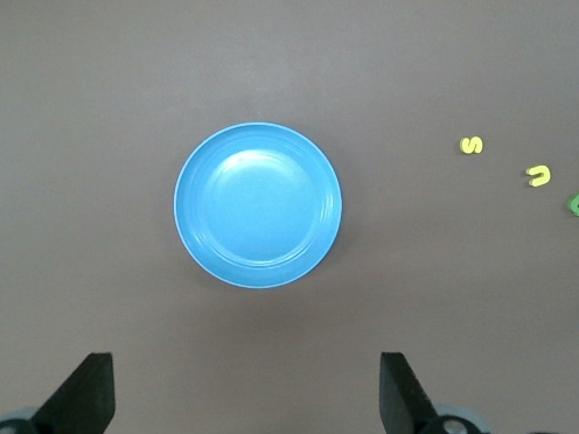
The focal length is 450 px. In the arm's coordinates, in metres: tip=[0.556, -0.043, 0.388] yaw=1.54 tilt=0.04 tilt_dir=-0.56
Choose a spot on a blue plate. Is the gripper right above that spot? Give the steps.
Blue plate: pixel (258, 191)
Going straight down, the gripper lands at: (274, 204)
Offset right in the picture ≈ -0.019 m
Offset up in the picture ≈ 0.015 m
Picture right, in the arm's axes = (cos(yaw), sin(yaw)) = (cos(1.54), sin(1.54)) = (0.031, 1.000)
Picture up, in the arm's axes = (-sin(yaw), cos(yaw)) = (-1.000, 0.031)
Move = offset right · picture right + offset up · picture up = -0.019 · (0.031, 1.000) + 0.015 · (-1.000, 0.031) = (-0.016, -0.019) m
Goal = tip + move = (0.556, -0.043) + (-0.016, -0.019) = (0.540, -0.062) m
Distance to move = √((-0.016)² + (-0.019)²) = 0.025 m
Lined up (within 0.02 m)? 0.025 ≥ 0.02, so no
